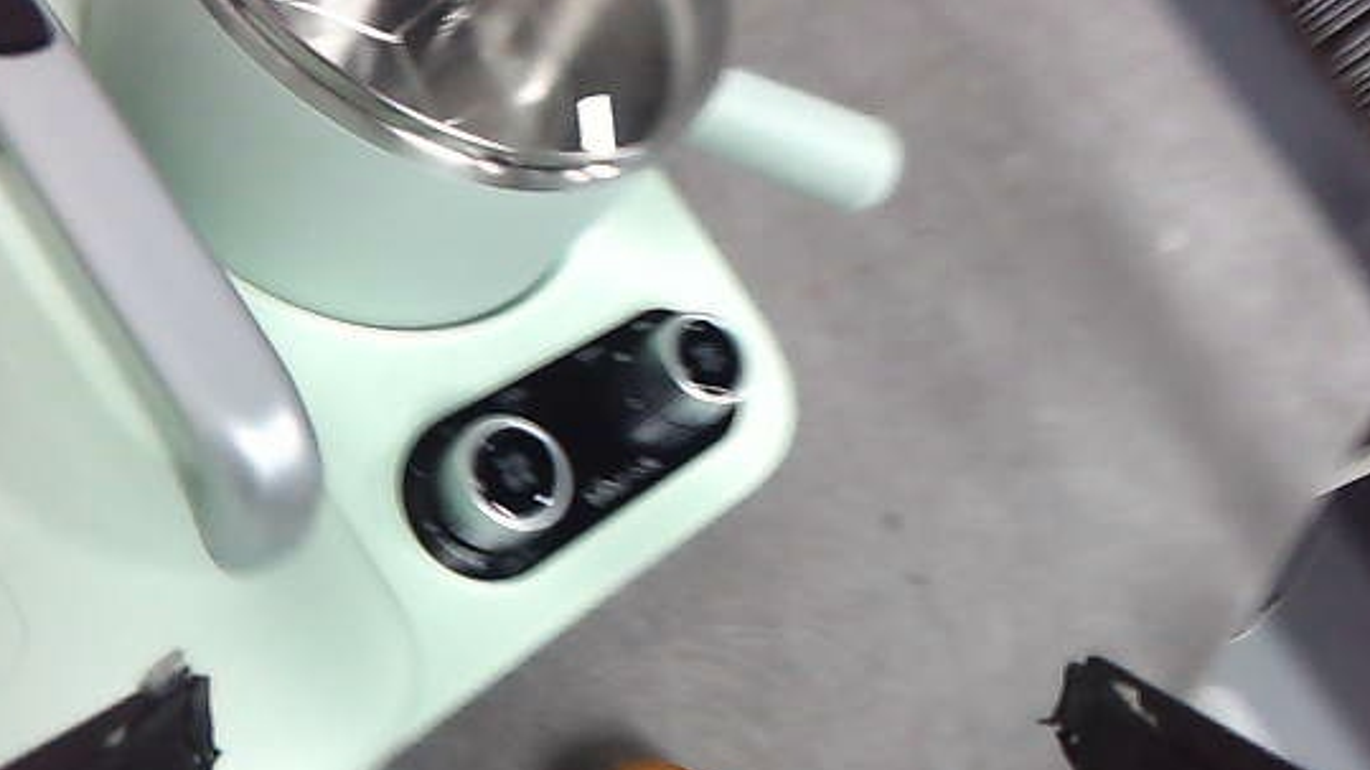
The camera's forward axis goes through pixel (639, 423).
- I need the 3D location of the knob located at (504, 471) in the camera's coordinate frame (x right, y down, z forward). What is it in mm?
= (-37, 13, 314)
